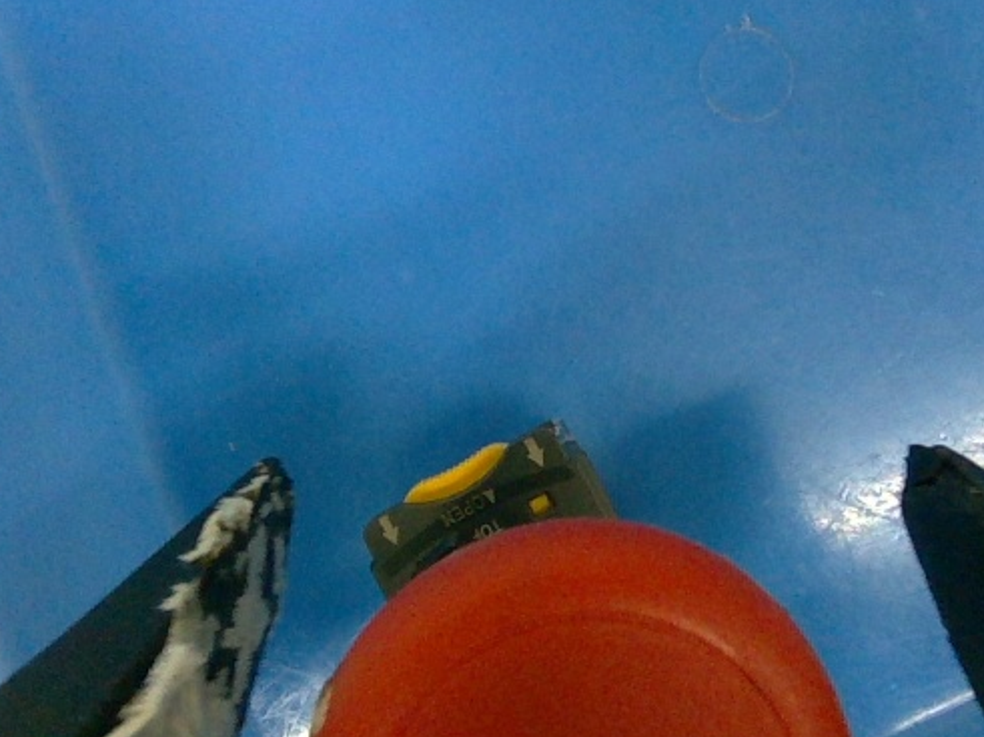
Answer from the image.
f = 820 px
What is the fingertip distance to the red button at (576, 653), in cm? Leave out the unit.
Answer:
3.9
